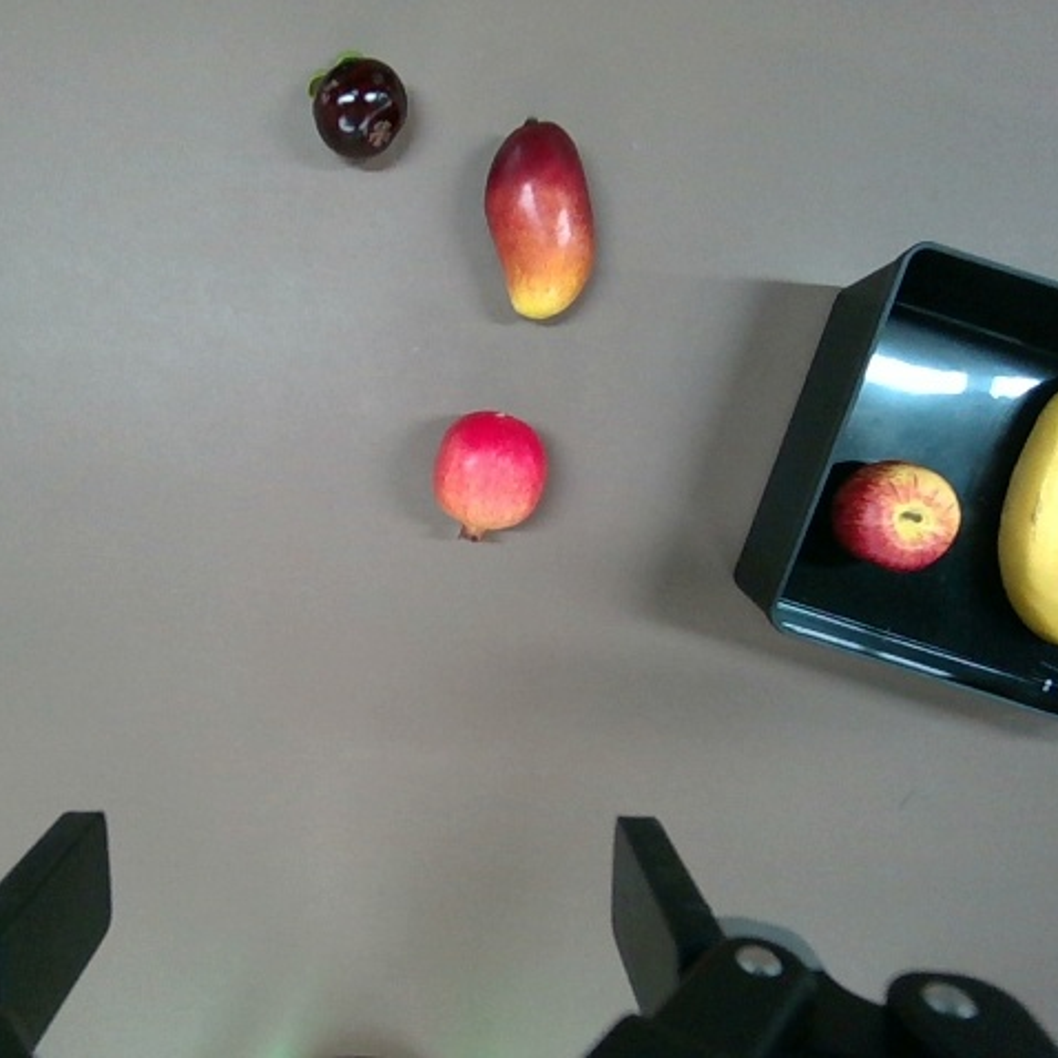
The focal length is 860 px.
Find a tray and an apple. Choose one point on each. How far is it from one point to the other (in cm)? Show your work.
Tray: at (806, 494), depth ≈ 52.8 cm
Apple: at (895, 516), depth ≈ 54.6 cm
Difference in the image plane ≈ 6.7 cm
Depth difference = 54.6 - 52.8 = 1.8 cm
Straight-line distance = sqrt(difference in the image plane^2 + depth difference^2) = sqrt(6.7^2 + 1.8^2) = 6.9 cm
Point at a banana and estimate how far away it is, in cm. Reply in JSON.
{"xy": [1054, 516], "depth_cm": 56.7}
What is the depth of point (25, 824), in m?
0.68
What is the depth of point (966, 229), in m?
0.58
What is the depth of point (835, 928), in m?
0.66
